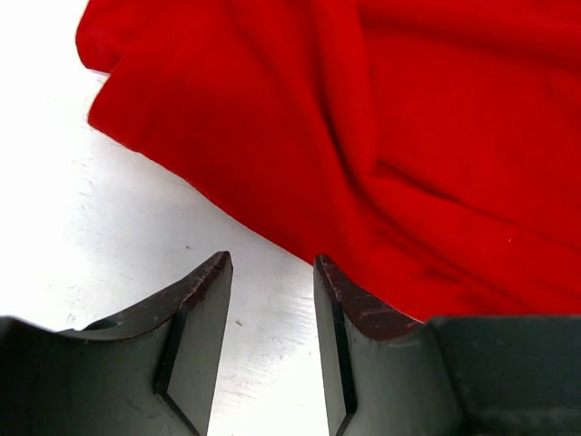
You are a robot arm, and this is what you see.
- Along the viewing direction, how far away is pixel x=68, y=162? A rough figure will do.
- That's 7 in.
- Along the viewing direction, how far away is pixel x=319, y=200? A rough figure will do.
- That's 7 in.
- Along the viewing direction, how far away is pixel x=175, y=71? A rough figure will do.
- That's 6 in.
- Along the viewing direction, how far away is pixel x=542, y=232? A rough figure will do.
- That's 7 in.
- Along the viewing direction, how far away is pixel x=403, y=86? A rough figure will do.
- That's 7 in.
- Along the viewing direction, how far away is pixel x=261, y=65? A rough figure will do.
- That's 6 in.
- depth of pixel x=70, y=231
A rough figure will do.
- It's 7 in away.
